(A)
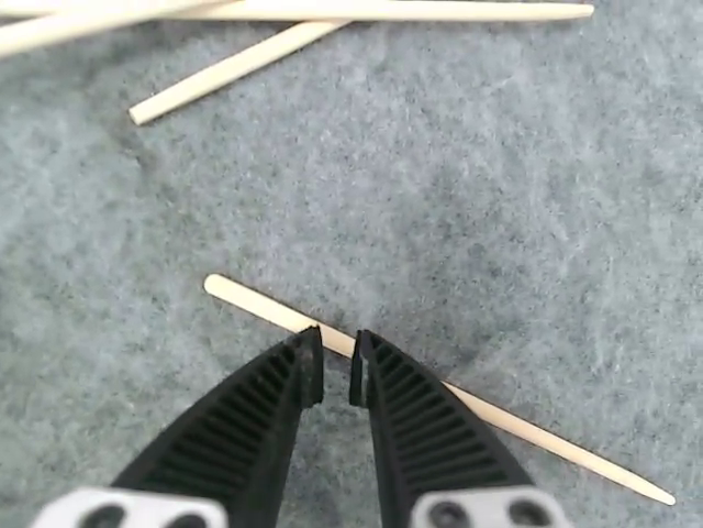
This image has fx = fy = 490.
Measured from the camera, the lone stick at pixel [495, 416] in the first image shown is 16.4 cm away.
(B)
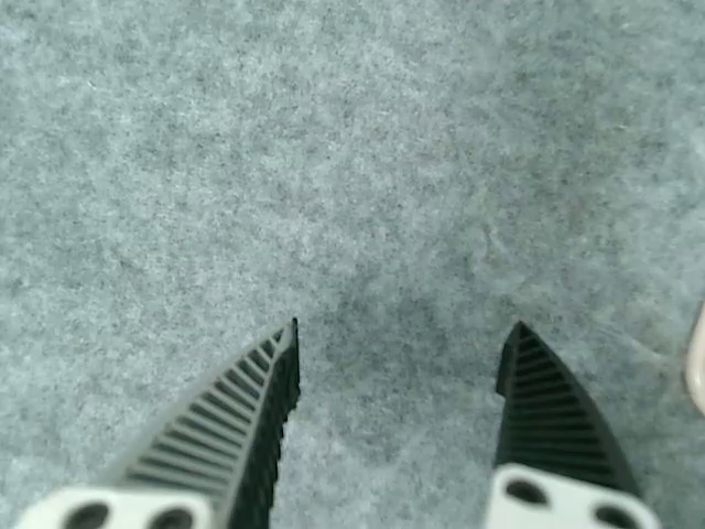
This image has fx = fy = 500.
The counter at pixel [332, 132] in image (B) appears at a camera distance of 15.0 cm.
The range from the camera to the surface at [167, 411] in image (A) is 13.0 cm.
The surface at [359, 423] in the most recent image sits 14.8 cm from the camera.
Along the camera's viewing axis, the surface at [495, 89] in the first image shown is 17.7 cm out.
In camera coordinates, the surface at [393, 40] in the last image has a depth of 15.1 cm.
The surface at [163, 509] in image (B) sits 7.0 cm from the camera.
